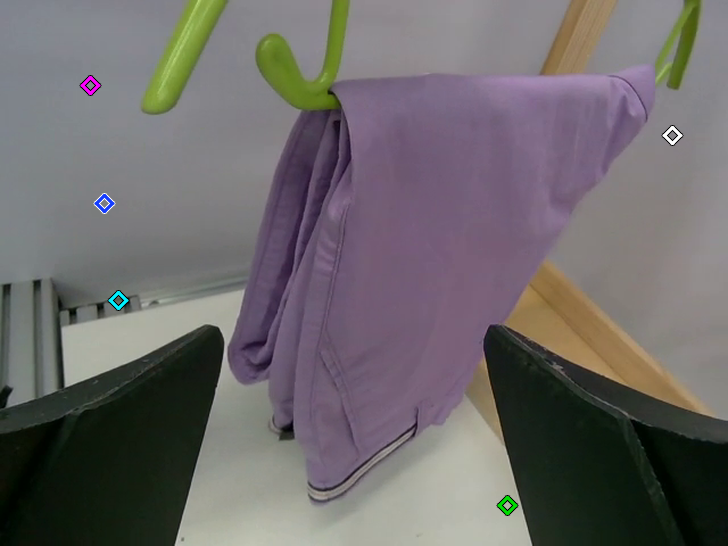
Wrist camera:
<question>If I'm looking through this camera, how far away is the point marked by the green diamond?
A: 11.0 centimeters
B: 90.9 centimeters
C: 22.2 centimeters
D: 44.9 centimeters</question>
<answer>D: 44.9 centimeters</answer>
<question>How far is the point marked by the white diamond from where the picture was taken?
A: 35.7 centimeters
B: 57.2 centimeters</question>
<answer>B: 57.2 centimeters</answer>
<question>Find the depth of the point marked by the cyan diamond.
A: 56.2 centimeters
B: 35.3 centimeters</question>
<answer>A: 56.2 centimeters</answer>
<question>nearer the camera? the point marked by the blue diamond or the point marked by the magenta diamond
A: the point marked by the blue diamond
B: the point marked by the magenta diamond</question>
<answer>B: the point marked by the magenta diamond</answer>
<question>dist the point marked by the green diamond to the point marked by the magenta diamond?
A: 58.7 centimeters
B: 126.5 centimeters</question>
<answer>A: 58.7 centimeters</answer>
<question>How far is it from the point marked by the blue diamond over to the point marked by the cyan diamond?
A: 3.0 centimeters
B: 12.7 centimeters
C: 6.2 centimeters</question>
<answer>B: 12.7 centimeters</answer>
